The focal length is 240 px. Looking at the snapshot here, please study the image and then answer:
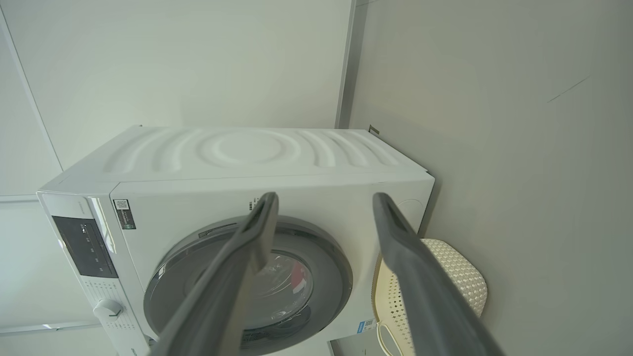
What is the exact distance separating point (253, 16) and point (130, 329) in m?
0.915

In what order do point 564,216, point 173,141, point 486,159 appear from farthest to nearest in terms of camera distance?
1. point 173,141
2. point 486,159
3. point 564,216

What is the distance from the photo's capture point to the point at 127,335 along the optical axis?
1.700 feet

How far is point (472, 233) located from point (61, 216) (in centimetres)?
71.9

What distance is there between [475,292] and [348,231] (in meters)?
0.244

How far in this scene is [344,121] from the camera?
1.009 m

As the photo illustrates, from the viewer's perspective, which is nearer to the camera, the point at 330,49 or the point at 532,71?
the point at 532,71

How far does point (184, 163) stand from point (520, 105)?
0.610m

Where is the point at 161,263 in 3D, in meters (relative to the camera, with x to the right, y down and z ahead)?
(-0.284, 0.163, 0.446)

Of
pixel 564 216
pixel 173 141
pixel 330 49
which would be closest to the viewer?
pixel 564 216

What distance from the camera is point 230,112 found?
0.882 meters

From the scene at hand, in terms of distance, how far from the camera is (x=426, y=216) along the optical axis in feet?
1.958

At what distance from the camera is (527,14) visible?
0.350 metres

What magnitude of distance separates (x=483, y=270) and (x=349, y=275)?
9.87 inches

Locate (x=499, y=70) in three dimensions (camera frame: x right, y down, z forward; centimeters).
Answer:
(31.6, -18.0, 40.2)

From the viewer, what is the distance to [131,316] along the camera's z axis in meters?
0.494

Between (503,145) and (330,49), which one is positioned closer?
(503,145)

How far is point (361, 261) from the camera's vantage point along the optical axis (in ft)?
1.826

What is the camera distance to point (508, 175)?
0.390 m

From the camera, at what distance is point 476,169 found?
45.1 cm

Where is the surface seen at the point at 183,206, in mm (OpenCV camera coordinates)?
(-224, 53, 413)

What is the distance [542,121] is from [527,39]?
0.131m
